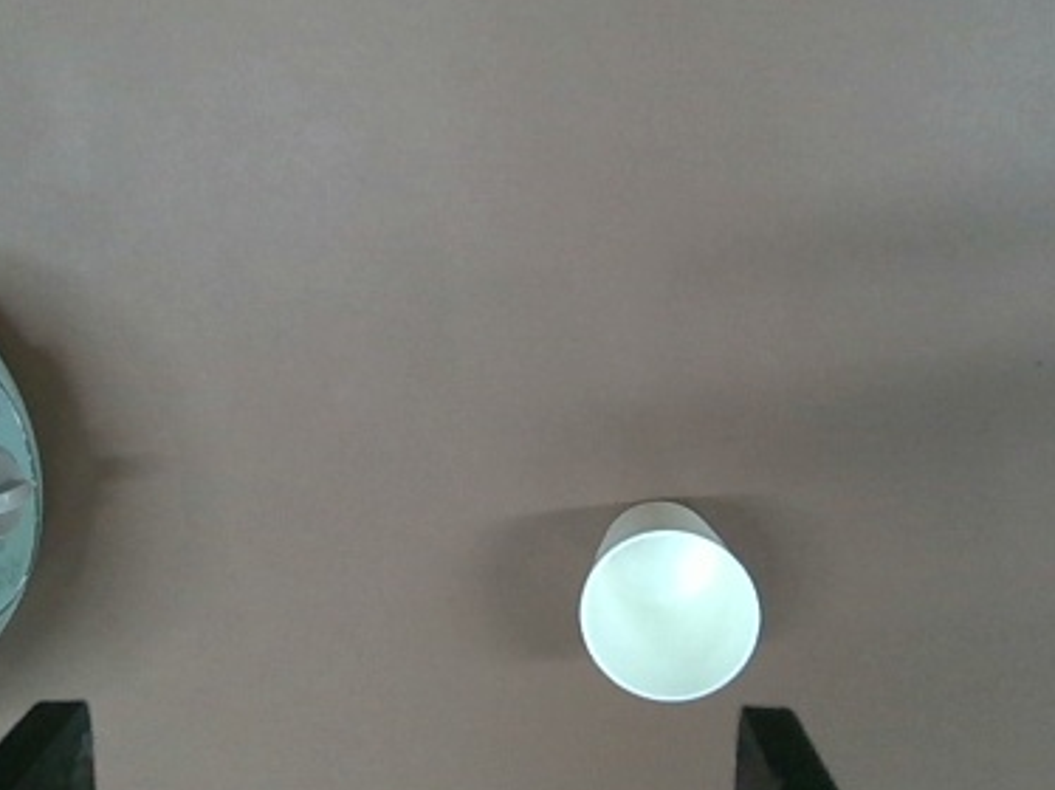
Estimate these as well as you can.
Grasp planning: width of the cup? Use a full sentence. From the image, the width of the cup is estimated at 76 millimetres.
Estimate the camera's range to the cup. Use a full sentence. The scene depth at the cup is 461 millimetres.
